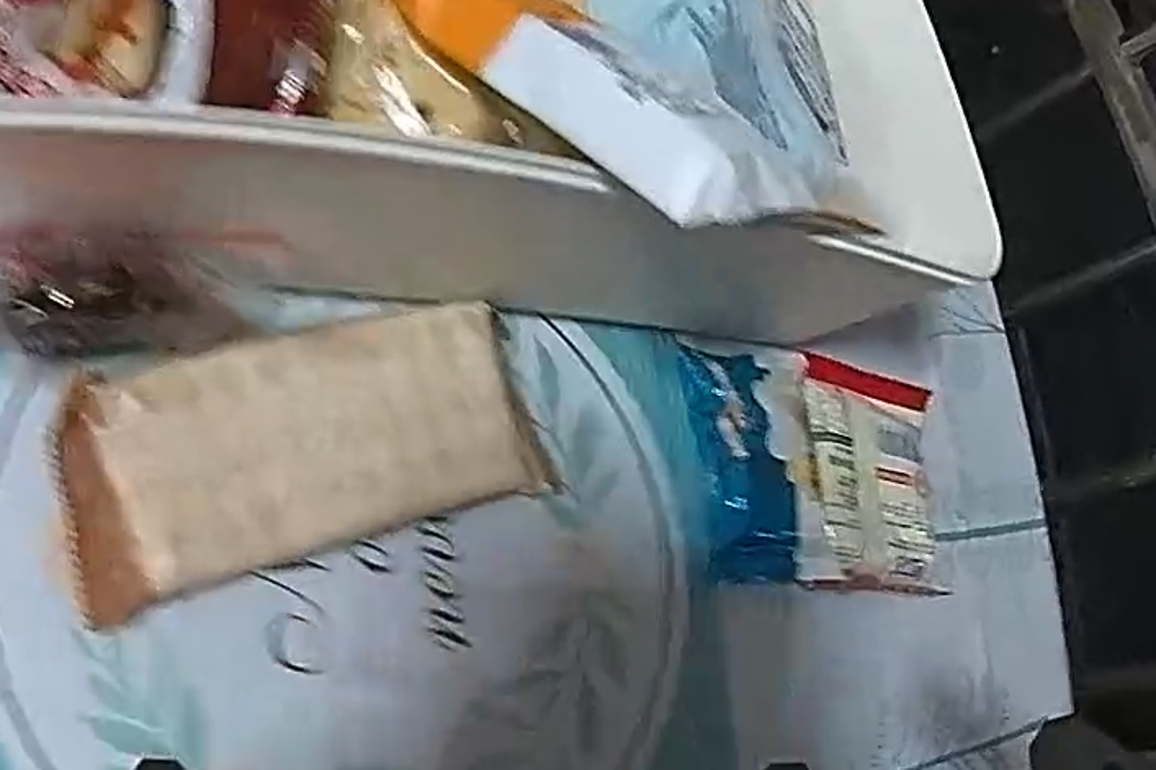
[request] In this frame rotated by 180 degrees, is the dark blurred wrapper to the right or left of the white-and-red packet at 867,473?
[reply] Right
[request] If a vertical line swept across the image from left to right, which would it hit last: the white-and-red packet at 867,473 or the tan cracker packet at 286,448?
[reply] The white-and-red packet
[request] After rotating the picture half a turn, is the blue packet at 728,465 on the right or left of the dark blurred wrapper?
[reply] Left
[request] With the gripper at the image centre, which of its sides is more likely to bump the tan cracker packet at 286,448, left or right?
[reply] Left
